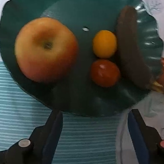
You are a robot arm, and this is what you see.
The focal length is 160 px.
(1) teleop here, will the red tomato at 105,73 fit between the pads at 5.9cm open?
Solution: yes
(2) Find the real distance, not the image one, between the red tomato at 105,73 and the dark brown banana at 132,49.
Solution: 5.0cm
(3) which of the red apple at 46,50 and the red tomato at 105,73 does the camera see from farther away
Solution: the red tomato
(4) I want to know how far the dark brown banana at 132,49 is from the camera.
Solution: 20.1cm
